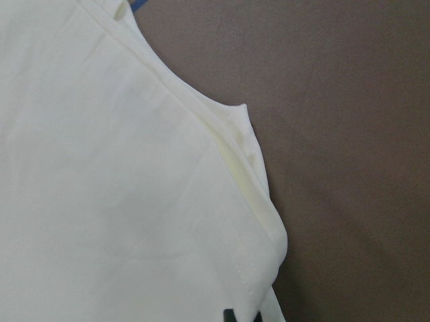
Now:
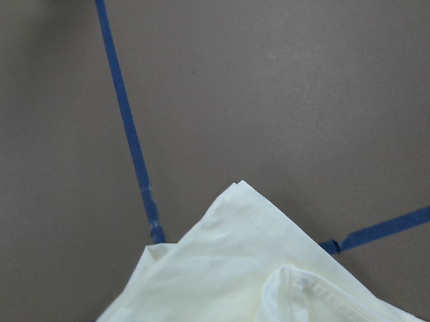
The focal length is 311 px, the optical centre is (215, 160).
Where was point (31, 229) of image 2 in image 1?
out of view
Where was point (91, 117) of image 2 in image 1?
out of view
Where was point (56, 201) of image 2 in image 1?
out of view
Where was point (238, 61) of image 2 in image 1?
out of view
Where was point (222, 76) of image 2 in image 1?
out of view
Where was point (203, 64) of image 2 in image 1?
out of view
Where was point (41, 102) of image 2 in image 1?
out of view
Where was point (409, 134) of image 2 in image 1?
out of view
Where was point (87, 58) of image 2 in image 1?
out of view
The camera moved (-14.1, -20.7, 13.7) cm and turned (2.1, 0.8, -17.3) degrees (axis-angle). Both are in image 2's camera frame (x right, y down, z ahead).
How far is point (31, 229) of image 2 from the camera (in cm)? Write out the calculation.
Same point in image 1: out of view, so can't triangulate
Depth ≈ 27.8 cm
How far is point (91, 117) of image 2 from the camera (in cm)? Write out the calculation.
Same point in image 1: out of view, so can't triangulate
Depth ≈ 30.4 cm
